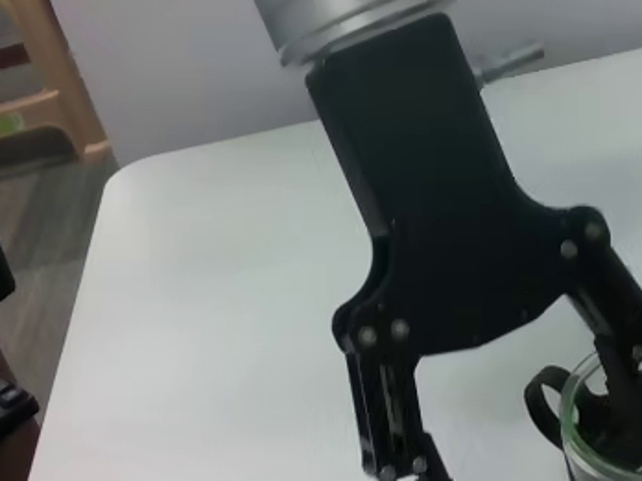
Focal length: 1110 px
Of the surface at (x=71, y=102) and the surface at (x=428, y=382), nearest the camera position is the surface at (x=428, y=382).
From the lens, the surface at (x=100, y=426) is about 499 millimeters away.
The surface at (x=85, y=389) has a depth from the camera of 523 millimeters.
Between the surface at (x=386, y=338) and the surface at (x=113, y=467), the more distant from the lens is the surface at (x=113, y=467).
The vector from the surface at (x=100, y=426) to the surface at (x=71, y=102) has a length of 2025 millimeters.
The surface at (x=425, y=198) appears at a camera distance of 306 millimeters.
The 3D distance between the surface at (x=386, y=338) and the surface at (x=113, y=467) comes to 202 millimeters.
